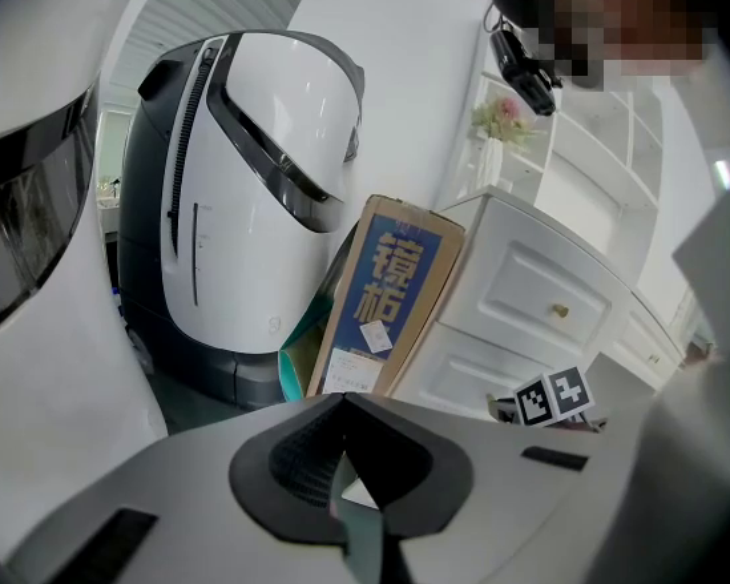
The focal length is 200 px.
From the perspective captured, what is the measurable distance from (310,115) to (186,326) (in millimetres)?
577

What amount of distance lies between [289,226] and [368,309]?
0.773 feet

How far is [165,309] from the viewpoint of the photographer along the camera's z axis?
1.244 ft

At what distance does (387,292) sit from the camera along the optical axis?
319mm

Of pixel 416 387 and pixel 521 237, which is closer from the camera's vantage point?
pixel 521 237

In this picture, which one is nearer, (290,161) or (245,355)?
(290,161)

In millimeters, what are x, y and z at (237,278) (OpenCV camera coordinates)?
(-269, -30, 374)

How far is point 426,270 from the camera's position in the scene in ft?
0.984

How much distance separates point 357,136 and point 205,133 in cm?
40.6

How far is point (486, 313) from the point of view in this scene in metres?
0.313

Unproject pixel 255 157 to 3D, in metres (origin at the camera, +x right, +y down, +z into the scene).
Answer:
(-0.201, -0.260, 0.309)

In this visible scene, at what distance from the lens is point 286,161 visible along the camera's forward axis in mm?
335

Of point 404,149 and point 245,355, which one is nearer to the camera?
point 245,355

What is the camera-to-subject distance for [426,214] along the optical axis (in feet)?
0.914

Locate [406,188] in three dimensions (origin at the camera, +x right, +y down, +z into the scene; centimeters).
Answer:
(18.4, -44.8, 81.7)

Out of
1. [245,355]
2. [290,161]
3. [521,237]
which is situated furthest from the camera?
[245,355]

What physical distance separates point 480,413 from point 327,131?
711 mm

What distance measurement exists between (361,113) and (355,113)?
0.361 ft

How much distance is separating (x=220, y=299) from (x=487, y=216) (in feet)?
1.752

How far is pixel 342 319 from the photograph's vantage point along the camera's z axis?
346 millimetres

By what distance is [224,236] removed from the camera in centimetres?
33.7

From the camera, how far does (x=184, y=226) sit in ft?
1.045

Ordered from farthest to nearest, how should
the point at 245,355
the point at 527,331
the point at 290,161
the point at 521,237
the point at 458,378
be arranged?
the point at 245,355
the point at 458,378
the point at 290,161
the point at 527,331
the point at 521,237
